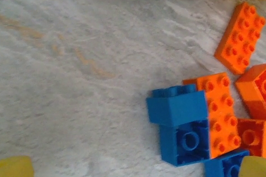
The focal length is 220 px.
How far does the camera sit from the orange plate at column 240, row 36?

19.7 centimeters, roughly.

